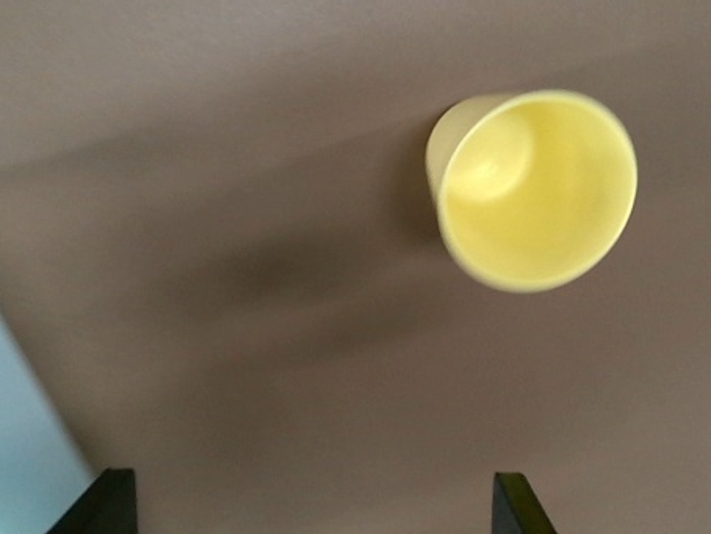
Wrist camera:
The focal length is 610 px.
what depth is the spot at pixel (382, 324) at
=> 33.8 centimeters
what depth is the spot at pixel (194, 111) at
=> 28.3 centimeters
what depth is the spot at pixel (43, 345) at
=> 32.6 centimeters
